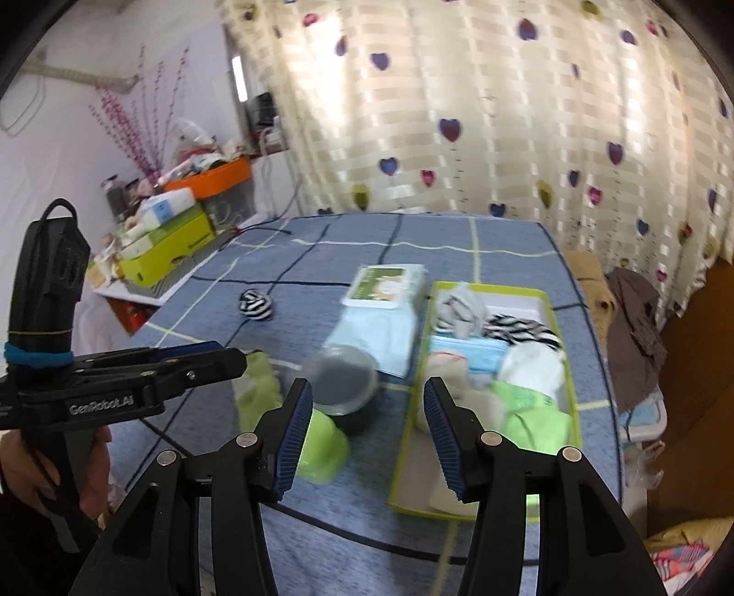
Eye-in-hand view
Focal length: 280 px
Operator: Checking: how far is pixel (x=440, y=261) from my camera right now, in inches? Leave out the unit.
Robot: 18.3
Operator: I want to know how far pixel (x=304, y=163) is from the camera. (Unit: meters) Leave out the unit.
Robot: 0.640
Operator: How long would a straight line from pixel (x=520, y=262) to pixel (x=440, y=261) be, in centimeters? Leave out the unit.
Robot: 14.3
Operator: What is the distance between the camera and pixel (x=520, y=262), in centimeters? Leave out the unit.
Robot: 42.9
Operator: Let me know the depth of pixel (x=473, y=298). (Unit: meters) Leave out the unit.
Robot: 0.308
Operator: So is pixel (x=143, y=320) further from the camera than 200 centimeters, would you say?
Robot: No
